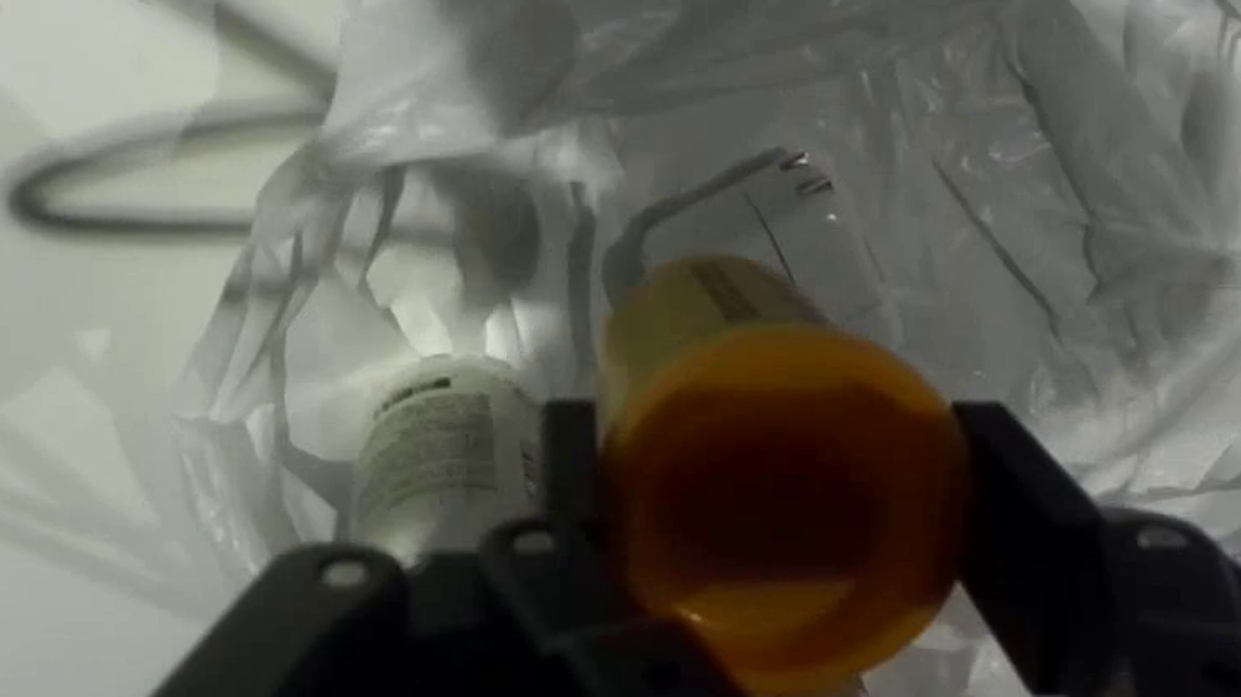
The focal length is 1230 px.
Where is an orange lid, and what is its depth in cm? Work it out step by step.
Pixel: (782, 461)
Edge pixels: (644, 383), (935, 612)
Apparent span = sqrt((935 - 644)^2 + (612 - 383)^2) = 370 px
Physical span ≈ 4.7 cm
Distance from the camera = focal length * physical span / apparent span = 1230 * 4.7 / 370 = 15.6 cm
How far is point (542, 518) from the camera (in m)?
0.13
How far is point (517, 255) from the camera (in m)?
0.28
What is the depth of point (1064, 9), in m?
0.26
